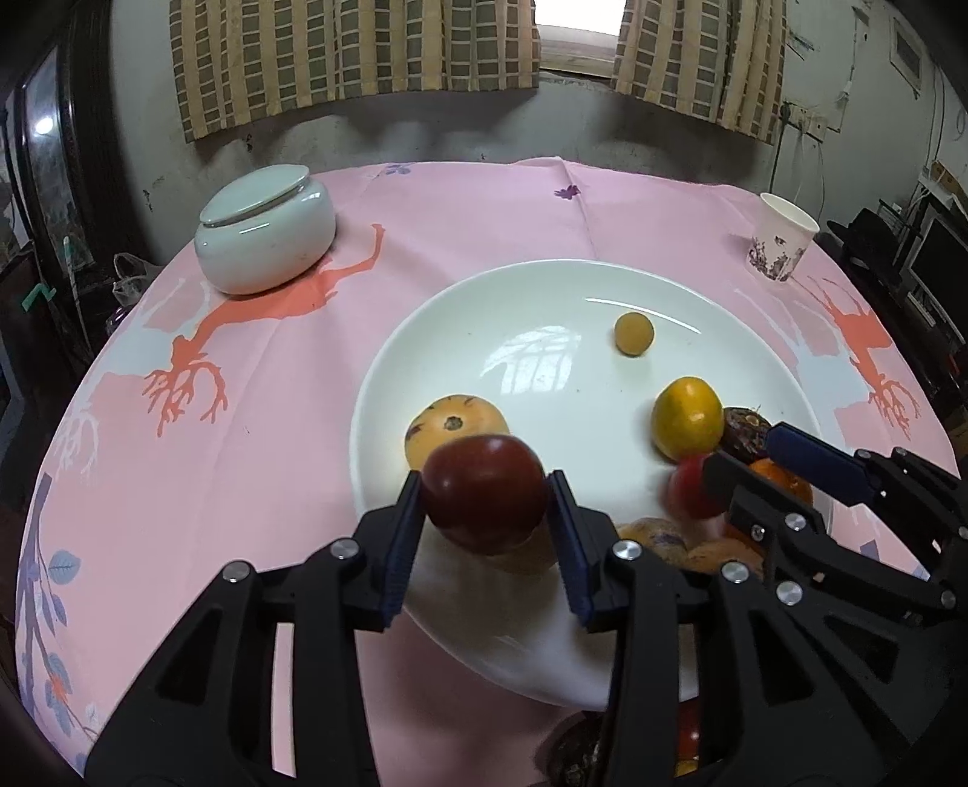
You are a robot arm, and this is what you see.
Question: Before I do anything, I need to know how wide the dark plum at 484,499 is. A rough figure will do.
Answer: About 4cm

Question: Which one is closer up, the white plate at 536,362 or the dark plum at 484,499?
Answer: The dark plum

